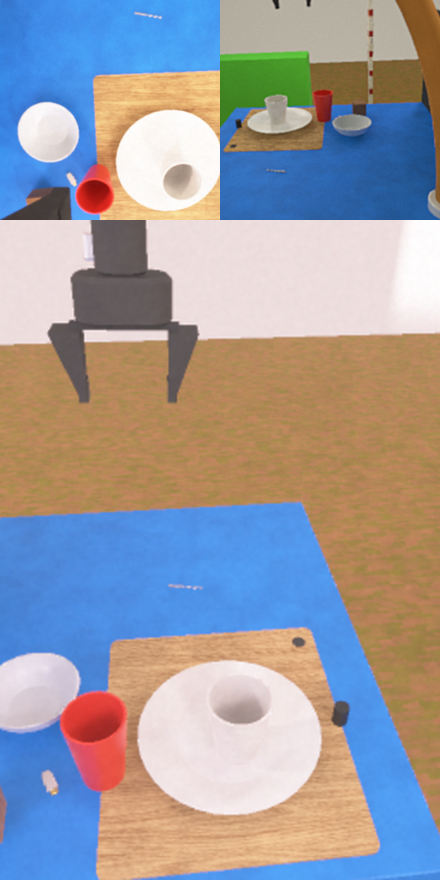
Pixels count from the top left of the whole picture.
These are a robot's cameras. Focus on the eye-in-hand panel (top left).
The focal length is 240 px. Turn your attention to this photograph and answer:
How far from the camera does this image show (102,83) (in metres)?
0.512

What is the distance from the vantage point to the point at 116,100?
0.516m

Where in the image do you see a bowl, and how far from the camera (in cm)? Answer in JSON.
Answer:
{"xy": [48, 132], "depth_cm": 52.6}

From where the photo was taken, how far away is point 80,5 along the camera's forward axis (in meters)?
0.497

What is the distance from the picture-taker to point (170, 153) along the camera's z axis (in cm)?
52.3

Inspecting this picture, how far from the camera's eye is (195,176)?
46.6cm

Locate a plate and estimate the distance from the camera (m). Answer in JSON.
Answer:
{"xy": [163, 142], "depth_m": 0.521}

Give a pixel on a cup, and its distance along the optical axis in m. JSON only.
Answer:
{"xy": [96, 191], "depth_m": 0.511}

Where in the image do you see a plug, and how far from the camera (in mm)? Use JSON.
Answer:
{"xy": [71, 179], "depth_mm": 537}

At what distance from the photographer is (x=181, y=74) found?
1.659ft
